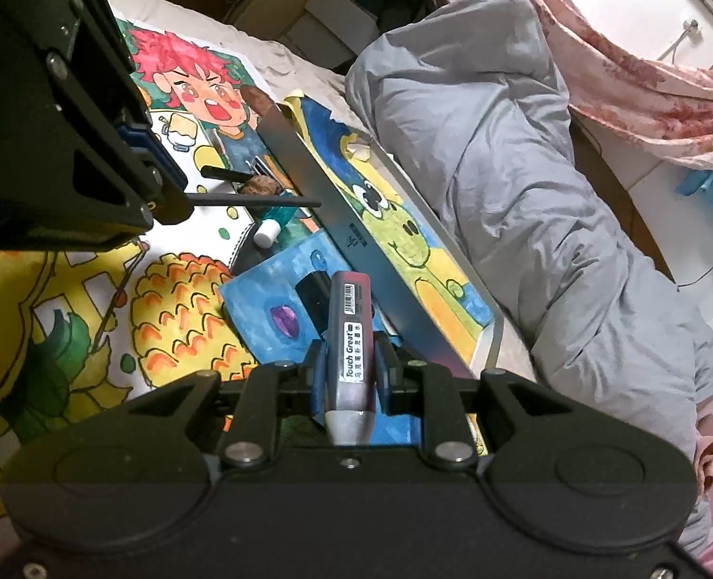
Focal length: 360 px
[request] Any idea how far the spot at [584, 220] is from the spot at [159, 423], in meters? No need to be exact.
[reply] 0.79 m.
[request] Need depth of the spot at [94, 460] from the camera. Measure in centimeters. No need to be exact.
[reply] 5 cm.
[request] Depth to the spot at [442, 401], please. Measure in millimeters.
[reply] 81 mm.
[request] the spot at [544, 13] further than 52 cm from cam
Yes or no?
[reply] Yes.
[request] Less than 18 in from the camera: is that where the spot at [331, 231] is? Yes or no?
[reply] Yes.
